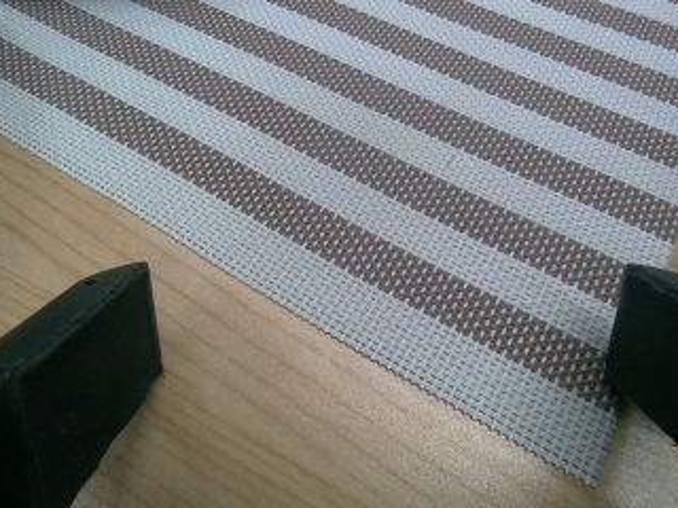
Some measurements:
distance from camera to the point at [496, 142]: 122 millimeters
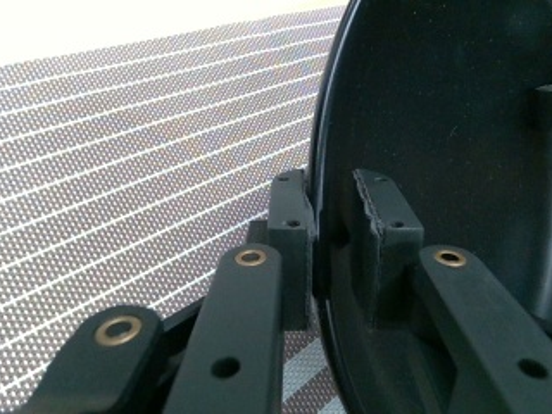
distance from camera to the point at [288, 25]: 241 millimeters
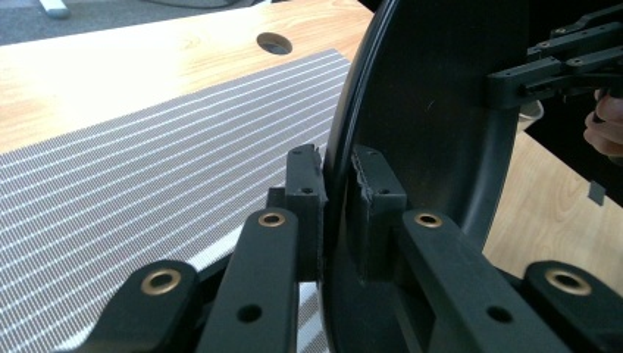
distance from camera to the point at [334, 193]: 92 millimeters
